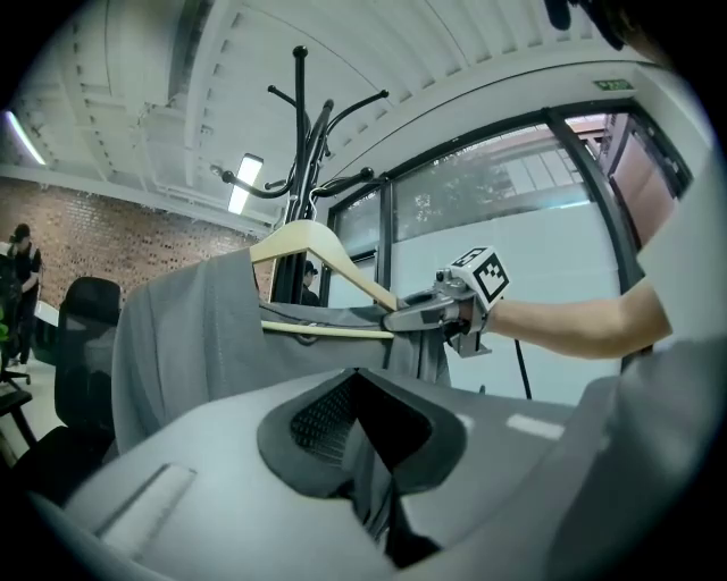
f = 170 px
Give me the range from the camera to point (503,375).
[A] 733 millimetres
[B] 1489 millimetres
[A]

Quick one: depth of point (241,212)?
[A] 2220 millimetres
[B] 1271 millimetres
[A]

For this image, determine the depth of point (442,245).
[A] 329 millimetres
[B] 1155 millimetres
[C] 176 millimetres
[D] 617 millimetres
[B]

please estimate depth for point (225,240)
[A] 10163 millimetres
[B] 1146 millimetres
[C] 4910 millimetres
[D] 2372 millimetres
[D]

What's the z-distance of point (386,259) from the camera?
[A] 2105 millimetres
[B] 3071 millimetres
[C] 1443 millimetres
[C]

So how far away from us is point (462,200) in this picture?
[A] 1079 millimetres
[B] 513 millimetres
[A]

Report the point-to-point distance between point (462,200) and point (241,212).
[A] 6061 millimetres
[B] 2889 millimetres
[B]

